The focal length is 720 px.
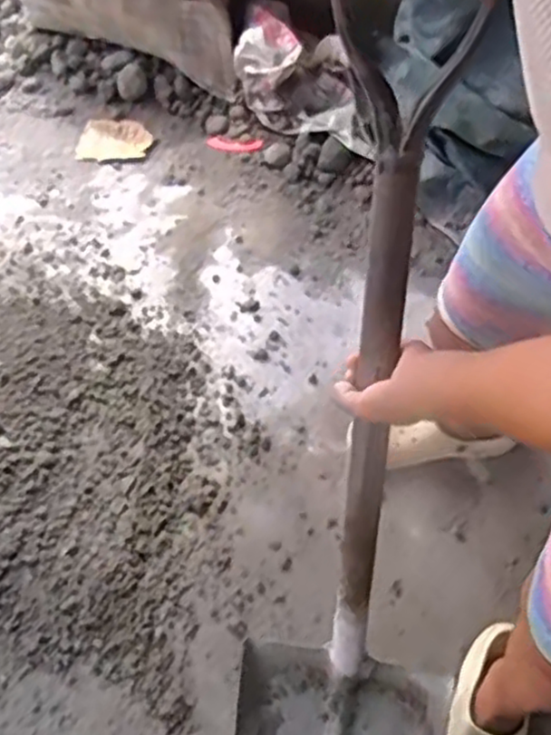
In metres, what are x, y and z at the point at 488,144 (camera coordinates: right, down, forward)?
(0.373, -0.391, 1.229)

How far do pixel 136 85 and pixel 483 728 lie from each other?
141.6 cm

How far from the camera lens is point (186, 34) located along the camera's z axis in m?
1.479

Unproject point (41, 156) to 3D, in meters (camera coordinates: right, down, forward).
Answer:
(-0.512, -0.462, 1.545)

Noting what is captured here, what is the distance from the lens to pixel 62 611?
1072 mm

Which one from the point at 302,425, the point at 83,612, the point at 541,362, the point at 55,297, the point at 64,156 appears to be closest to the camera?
the point at 541,362

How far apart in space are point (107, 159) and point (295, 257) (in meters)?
0.497

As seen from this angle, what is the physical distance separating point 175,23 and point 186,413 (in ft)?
2.744

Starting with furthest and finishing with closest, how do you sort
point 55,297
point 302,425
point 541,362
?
1. point 55,297
2. point 302,425
3. point 541,362

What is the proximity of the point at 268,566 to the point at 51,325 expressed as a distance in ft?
1.934

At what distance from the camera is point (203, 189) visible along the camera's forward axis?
147.2 centimetres

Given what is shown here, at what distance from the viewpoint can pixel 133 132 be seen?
5.135ft

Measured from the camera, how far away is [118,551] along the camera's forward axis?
1.097 meters

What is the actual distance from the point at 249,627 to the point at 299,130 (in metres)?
0.987

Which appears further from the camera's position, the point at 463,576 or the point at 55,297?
the point at 55,297

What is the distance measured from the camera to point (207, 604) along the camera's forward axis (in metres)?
1.070

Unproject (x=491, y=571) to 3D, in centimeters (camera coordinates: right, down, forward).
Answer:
(32.0, 29.9, 108.6)

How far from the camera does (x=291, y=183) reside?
1464 mm

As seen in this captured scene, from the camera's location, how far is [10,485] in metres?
1.158

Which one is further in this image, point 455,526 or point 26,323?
point 26,323

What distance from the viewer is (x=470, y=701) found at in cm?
94.3

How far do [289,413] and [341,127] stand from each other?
651 millimetres
